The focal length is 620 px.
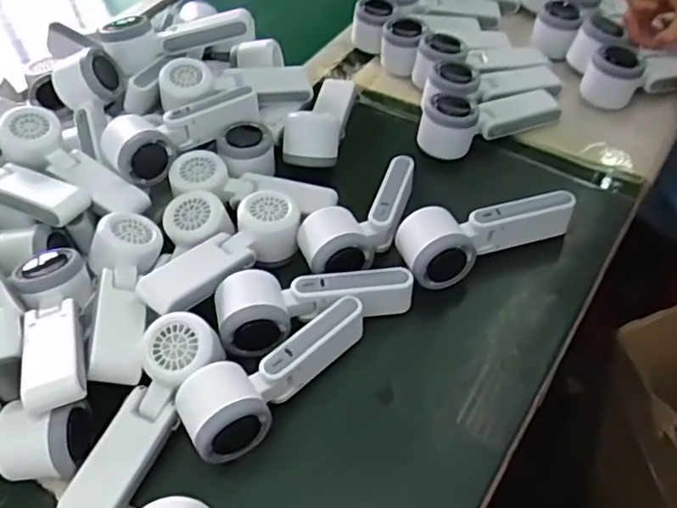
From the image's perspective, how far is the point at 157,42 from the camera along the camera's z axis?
69.9 cm

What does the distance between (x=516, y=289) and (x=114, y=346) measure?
0.361m

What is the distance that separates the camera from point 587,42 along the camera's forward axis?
70.9cm

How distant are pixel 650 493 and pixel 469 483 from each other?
1.104 ft

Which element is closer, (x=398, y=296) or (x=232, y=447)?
(x=232, y=447)

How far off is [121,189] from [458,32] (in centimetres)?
47.6

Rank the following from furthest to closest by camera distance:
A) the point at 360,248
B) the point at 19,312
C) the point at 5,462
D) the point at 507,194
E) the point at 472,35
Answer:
the point at 472,35 → the point at 507,194 → the point at 360,248 → the point at 19,312 → the point at 5,462

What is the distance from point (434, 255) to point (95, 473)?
315mm

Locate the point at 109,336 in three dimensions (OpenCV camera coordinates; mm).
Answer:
(-180, 65, 487)

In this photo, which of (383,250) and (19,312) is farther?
(383,250)

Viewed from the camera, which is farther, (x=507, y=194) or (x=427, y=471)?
(x=507, y=194)

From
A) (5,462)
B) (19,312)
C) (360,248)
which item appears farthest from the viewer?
(360,248)

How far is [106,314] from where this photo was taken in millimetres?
497

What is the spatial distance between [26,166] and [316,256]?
0.308 m

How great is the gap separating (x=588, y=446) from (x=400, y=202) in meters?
0.381

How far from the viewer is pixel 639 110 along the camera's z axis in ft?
2.256

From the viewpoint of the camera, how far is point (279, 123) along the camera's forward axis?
2.249 feet

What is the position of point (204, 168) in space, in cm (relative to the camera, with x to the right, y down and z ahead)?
(-13.4, -8.5, 62.0)

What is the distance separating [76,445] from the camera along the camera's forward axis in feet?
1.575

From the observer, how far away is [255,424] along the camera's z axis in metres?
0.463

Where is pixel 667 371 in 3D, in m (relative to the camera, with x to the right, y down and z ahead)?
(0.542, 0.194, 1.026)

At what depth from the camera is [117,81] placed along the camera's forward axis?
0.689m

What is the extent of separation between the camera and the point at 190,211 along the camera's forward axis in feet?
1.896
